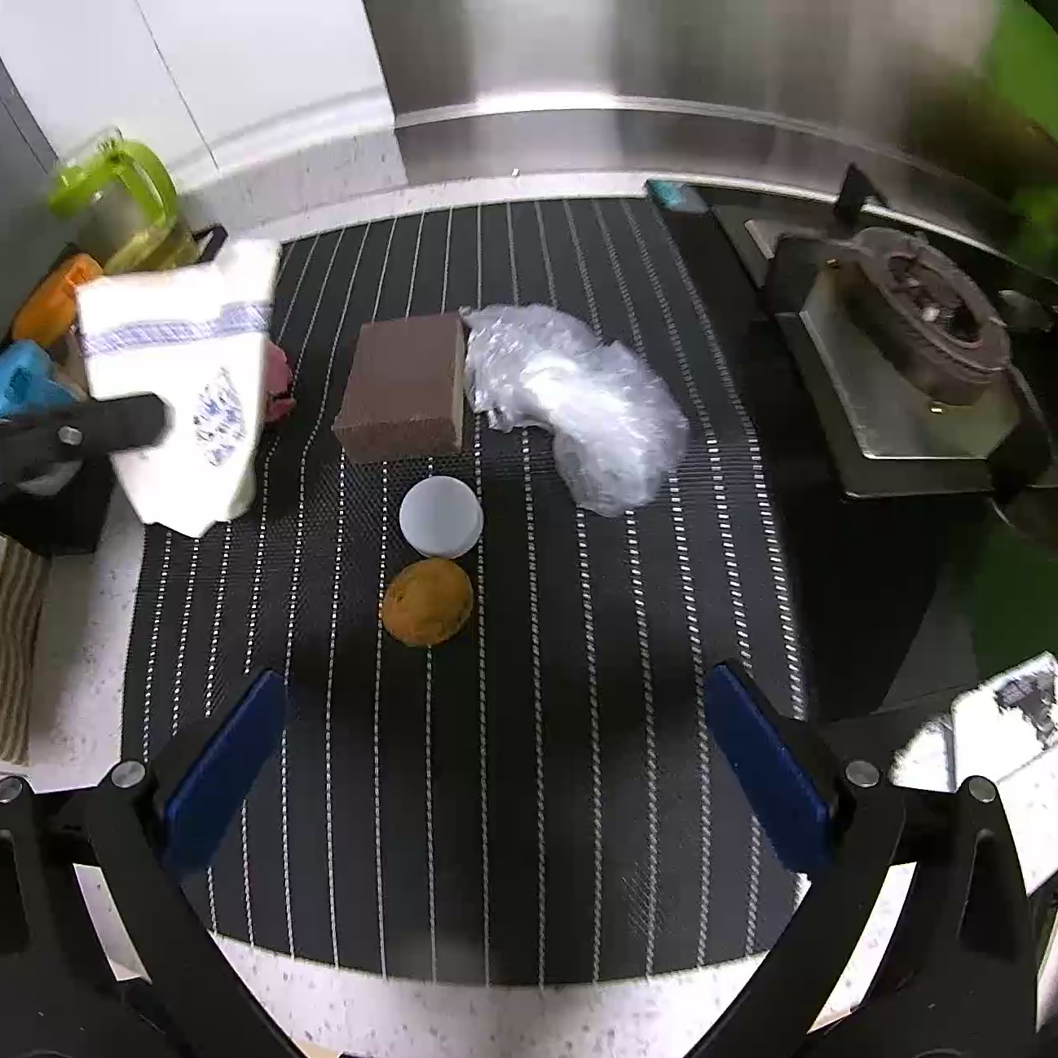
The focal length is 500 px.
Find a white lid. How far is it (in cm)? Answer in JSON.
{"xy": [441, 516], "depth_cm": 19.3}
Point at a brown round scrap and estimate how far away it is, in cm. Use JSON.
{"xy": [427, 601], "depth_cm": 18.0}
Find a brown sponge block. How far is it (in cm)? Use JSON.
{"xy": [403, 385], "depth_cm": 19.9}
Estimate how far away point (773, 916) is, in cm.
12.6
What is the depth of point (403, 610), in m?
0.18
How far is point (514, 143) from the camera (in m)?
0.29
